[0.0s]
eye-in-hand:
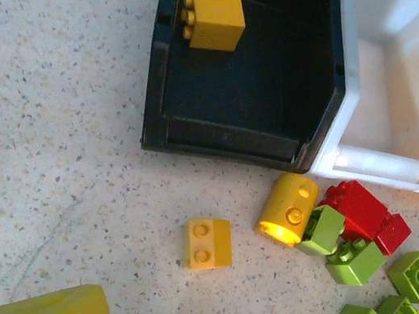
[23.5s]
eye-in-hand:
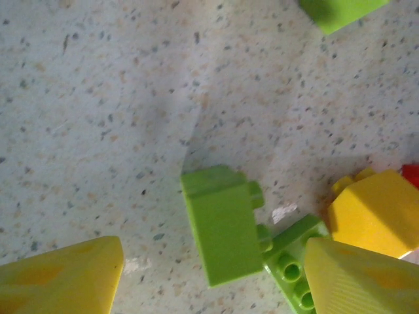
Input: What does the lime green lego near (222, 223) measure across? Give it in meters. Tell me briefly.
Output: 0.02 meters
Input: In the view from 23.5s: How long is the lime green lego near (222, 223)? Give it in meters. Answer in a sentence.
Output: It's 0.04 meters long.
